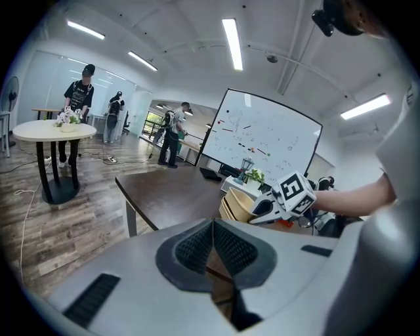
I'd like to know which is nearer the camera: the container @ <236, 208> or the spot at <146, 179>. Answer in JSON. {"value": "container @ <236, 208>"}
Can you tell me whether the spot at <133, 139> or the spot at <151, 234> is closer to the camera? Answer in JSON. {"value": "spot at <151, 234>"}
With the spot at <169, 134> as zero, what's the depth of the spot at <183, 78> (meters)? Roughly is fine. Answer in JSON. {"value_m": 1.1}
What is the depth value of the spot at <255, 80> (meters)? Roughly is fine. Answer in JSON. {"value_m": 2.5}
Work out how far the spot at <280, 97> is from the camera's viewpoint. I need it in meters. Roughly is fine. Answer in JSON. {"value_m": 2.4}
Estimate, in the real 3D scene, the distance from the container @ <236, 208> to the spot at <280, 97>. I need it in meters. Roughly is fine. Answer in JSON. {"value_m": 3.8}
